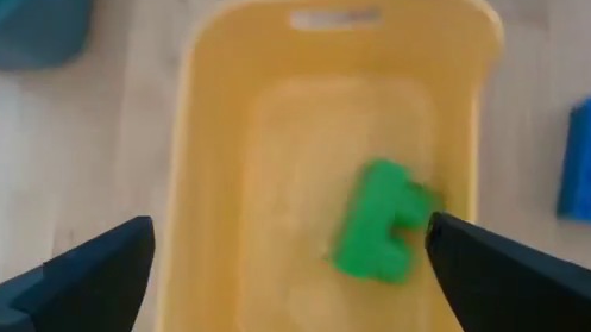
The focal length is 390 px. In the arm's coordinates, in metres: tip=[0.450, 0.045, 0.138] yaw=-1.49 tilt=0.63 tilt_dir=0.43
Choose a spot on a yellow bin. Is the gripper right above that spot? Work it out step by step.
Yellow bin: pixel (217, 192)
Spot straight below the gripper: (326, 252)
Gap right in the image ~ -0.056 m
Gap up in the image ~ 0.033 m
Image right, in the arm's axes = (cos(yaw), sin(yaw)) = (cos(-1.49), sin(-1.49)) = (0.081, -0.997)
Image up, in the arm's axes = (-sin(yaw), cos(yaw)) = (0.997, 0.081)
Move = gap right * image right + gap up * image up = -0.056 * (0.081, -0.997) + 0.033 * (0.997, 0.081) = (0.028, 0.059) m
Target = tip + move = (0.450, 0.045) + (0.028, 0.059) = (0.478, 0.104) m
Distance to move = sqrt(0.028**2 + 0.059**2) = 0.065 m
Lined up (within 0.02 m)? 0.065 >= 0.02, so no
